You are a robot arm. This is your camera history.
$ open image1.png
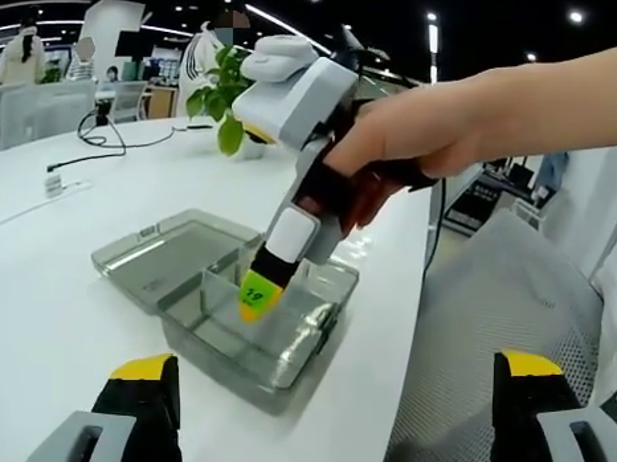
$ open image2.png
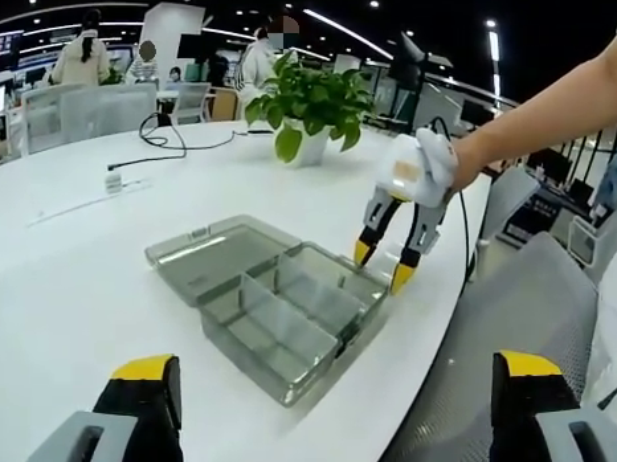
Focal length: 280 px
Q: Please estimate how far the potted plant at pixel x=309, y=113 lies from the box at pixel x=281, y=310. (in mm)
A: approximately 577 millimetres
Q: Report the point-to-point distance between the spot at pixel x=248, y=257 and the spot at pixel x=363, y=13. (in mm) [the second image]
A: approximately 5355 millimetres
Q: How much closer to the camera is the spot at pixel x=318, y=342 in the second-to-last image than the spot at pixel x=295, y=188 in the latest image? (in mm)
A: 428 millimetres
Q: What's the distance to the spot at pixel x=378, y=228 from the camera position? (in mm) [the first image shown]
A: approximately 520 millimetres
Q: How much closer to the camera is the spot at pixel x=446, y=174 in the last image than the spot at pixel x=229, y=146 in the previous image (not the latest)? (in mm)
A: 428 millimetres
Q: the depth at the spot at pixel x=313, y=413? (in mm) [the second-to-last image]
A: approximately 179 millimetres
